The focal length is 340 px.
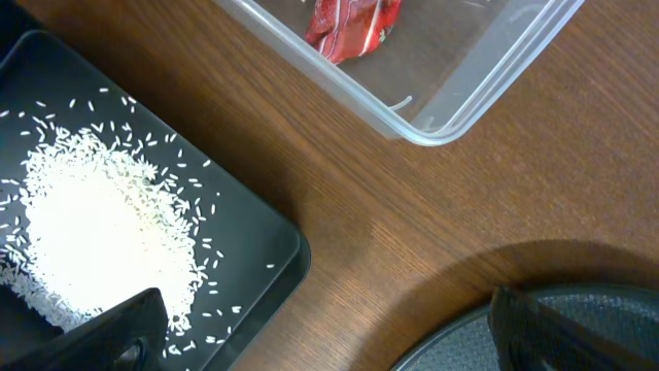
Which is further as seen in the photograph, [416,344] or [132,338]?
[416,344]

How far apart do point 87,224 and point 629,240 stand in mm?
406

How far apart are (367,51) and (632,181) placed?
0.23m

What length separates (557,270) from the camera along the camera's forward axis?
254mm

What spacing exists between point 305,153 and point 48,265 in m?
0.20

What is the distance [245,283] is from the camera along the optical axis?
0.24 meters

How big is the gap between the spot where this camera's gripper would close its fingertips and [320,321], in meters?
0.17

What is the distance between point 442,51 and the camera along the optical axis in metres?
0.24

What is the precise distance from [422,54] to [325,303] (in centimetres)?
19.9

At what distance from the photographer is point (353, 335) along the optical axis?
0.25 meters

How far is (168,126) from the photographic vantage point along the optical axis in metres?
0.24

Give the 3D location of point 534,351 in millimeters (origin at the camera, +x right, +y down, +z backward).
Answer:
(47, 38, -77)

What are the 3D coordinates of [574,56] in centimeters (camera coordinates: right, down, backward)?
(18.2, -9.8, -24.7)

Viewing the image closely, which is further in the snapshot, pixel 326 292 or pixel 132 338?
pixel 326 292

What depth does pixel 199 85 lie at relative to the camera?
244 mm

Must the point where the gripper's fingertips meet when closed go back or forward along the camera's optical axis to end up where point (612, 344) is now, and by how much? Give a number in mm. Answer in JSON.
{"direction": "back", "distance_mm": 33}

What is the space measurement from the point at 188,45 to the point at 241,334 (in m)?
0.21

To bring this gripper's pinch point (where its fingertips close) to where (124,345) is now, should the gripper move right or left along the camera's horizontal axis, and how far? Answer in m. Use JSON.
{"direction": "left", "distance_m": 0.047}

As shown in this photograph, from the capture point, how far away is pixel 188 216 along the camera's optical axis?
0.791 ft

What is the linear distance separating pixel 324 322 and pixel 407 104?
17.3cm

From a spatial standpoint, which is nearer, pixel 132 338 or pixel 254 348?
pixel 132 338

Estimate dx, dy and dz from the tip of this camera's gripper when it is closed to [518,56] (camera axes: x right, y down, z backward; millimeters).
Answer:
(85, -92, -54)

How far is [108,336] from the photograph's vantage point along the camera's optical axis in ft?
0.23

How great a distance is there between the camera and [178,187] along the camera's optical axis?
240 millimetres

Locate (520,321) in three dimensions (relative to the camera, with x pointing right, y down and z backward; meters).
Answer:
(0.046, 0.033, -0.081)
